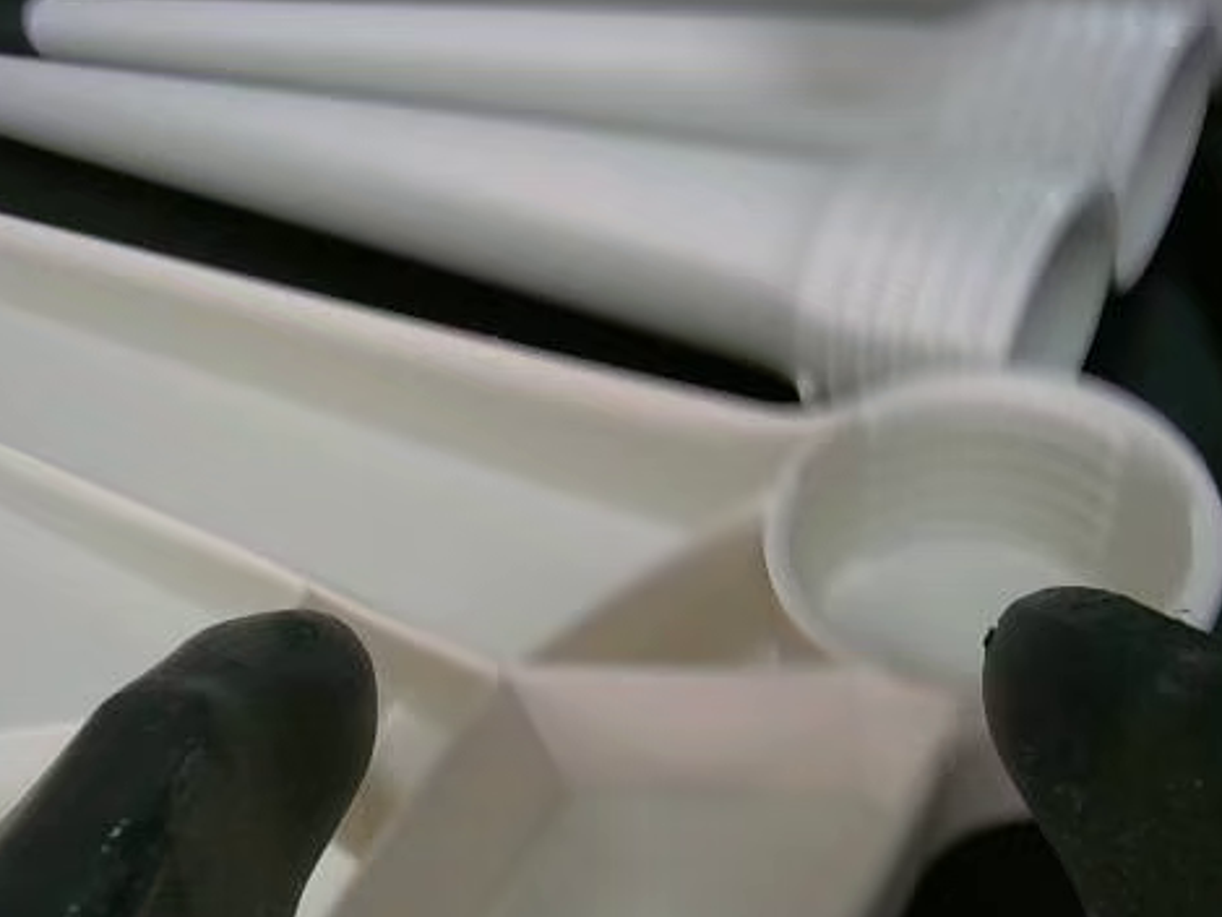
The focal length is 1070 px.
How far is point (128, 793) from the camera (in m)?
0.06
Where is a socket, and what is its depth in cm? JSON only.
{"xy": [999, 530], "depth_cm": 15.9}
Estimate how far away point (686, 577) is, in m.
0.16
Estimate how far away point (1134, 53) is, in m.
0.20
